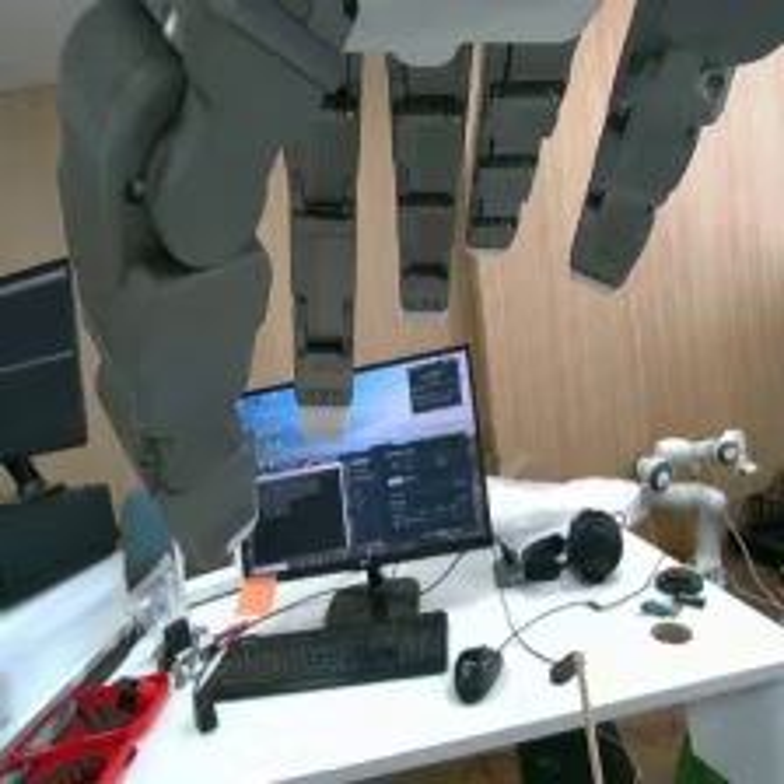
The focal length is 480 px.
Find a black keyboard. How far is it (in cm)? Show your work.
Pixel: (330, 656)
Opposite edges: (216, 672), (445, 642)
Size in pixels = sqrt((445 - 216)^2 + (672 - 642)^2) = 231 px
Physical size ≈ 42.8 cm
Distance from the camera = focal length * physical size / size in pixels = 480 * 42.8 / 231 = 88.9 cm
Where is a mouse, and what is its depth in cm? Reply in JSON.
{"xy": [477, 670], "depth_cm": 72.5}
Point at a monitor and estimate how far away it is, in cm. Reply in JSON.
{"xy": [43, 397], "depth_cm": 108.1}
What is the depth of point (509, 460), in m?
2.198
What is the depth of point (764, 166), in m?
2.714
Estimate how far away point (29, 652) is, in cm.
95.0
